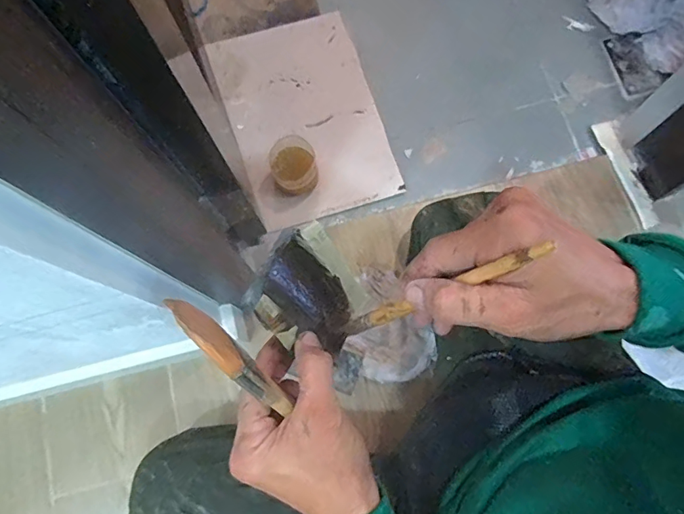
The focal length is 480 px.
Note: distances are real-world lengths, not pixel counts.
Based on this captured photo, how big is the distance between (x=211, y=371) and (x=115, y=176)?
1.105ft

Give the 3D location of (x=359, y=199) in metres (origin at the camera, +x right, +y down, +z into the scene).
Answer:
(0.031, -0.101, 0.838)

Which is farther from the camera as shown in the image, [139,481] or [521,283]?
[139,481]

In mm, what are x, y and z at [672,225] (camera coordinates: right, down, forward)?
(561, -53, 810)

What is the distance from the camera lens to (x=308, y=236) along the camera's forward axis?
0.35m

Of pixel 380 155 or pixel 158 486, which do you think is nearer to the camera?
pixel 158 486

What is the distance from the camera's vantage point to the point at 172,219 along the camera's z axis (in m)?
0.67

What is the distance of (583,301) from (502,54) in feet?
2.60

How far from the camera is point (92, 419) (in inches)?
29.12

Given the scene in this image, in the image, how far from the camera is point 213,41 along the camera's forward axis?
93.0 centimetres

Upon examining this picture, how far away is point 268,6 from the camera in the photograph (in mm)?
946

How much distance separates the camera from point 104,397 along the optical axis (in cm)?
76.2

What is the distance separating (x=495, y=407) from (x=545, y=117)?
624mm

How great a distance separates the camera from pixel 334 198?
33.21 inches

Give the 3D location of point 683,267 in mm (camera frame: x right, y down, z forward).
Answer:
(185, 6, 259)

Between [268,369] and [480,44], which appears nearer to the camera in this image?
[268,369]

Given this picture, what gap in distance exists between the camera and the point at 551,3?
0.93m

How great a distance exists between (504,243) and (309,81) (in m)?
0.74

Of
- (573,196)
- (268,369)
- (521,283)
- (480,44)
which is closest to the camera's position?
(521,283)

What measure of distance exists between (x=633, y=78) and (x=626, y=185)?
230mm

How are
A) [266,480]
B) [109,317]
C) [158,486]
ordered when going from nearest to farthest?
[266,480] < [109,317] < [158,486]

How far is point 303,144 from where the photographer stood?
2.582 feet

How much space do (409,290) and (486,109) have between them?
0.71m
